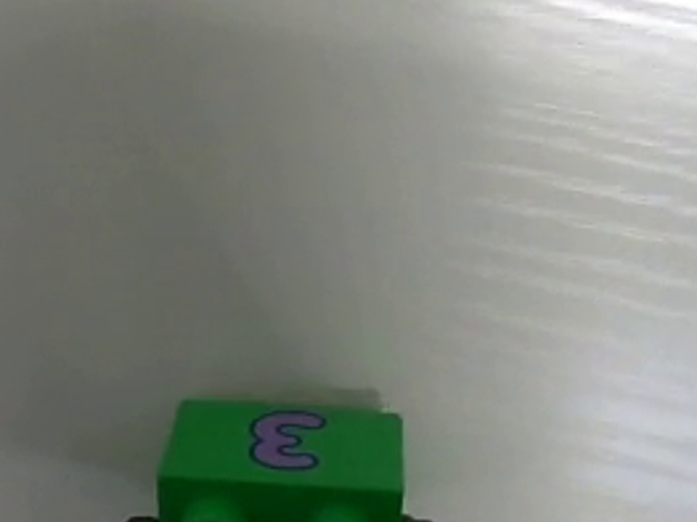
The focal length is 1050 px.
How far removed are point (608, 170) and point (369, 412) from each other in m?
0.046

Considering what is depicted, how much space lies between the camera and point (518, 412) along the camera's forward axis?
151 millimetres

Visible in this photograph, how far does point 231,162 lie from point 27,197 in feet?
0.091

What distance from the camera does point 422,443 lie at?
0.152 metres

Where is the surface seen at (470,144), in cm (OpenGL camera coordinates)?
(1.5, 1.5, -13.7)

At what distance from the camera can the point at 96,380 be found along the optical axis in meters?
0.148

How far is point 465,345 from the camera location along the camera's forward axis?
14.7 centimetres

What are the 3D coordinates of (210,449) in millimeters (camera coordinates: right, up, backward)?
(-18, -25, -136)

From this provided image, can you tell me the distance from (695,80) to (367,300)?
50mm

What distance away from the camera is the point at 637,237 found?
142 millimetres

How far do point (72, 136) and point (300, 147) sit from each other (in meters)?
0.030

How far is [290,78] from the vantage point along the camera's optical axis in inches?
5.28

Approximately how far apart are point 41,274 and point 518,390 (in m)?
0.069

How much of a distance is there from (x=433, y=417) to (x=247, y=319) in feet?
0.100

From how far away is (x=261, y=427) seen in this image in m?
0.142

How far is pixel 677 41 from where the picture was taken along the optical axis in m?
0.133

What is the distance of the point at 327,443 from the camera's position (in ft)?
0.455

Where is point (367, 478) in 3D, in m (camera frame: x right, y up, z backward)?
(0.002, -0.028, -0.131)
